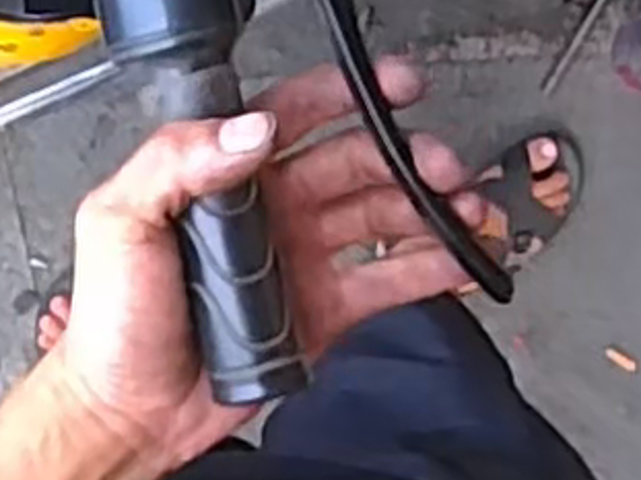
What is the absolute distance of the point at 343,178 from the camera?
19.01 inches

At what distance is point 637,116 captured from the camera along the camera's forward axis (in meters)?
1.506

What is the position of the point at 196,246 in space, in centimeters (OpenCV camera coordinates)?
(-4.0, 0.2, 43.2)

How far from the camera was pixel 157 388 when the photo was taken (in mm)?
442

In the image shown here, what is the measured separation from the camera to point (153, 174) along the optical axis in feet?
1.334

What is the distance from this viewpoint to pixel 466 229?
1.528 ft

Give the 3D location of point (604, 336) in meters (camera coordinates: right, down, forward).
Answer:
(0.315, 0.106, 1.515)

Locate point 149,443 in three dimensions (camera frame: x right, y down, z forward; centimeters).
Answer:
(-5.8, 6.9, 45.5)

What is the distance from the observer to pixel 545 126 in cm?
149.9

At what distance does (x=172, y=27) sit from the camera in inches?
16.65

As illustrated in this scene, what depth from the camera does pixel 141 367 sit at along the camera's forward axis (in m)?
0.433

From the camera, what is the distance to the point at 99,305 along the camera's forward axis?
426mm
